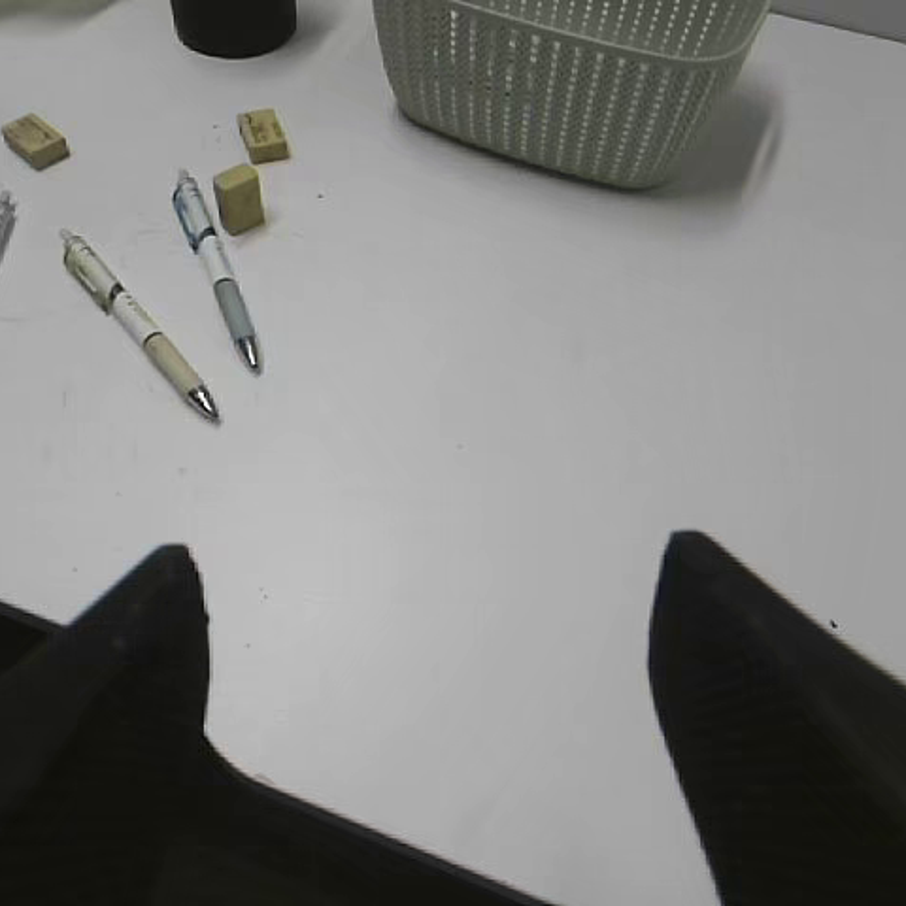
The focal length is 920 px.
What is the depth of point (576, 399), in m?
0.427
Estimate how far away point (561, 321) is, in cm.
45.7
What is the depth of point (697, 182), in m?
0.527
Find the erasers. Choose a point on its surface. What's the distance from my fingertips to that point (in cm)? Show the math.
Where the fingertips would meet: at (435, 612), depth ≈ 12.1 cm
Erasers: at (34, 138), depth ≈ 50.9 cm
Ahead = object depth − fingertip depth = 50.9 − 12.1 = 38.8 cm
Right of the fingertips ≈ -22.2 cm
Down from the fingertips ≈ -17.8 cm
Straight-line distance = √(ahead² + right² + down²) = √(38.8² + (-22.2)² + (-17.8)²) = 48.1 cm
